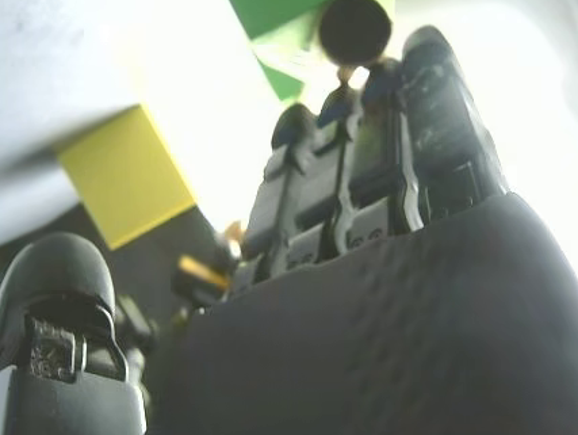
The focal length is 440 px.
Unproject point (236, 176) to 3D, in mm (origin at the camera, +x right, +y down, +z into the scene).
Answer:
(-92, -71, 770)

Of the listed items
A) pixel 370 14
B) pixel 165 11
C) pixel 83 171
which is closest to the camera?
pixel 370 14

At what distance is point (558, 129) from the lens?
22.71 inches

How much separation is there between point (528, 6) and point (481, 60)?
80 millimetres

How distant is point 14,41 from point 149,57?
11.7cm

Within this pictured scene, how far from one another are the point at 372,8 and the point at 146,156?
0.303 m

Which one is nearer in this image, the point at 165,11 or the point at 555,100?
the point at 165,11

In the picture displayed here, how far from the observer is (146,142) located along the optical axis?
40.8 cm

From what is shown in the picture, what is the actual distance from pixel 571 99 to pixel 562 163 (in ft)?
0.274

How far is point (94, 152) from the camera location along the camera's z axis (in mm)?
415

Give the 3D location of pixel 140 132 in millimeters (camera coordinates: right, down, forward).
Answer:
(-137, -79, 407)

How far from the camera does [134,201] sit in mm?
418

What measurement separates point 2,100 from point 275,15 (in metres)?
0.176

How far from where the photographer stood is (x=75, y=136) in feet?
1.281

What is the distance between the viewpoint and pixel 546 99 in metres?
0.569

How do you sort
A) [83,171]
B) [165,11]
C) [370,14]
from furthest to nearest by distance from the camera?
[83,171] → [165,11] → [370,14]

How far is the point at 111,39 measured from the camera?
23.6 cm

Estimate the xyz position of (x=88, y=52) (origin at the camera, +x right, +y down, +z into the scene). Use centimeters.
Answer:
(-10.8, -8.9, 23.6)

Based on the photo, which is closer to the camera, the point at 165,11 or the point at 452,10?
the point at 165,11

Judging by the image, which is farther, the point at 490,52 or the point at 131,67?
the point at 490,52

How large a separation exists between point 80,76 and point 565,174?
1.953ft

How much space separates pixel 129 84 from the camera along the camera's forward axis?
0.329 meters

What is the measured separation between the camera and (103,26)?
216mm
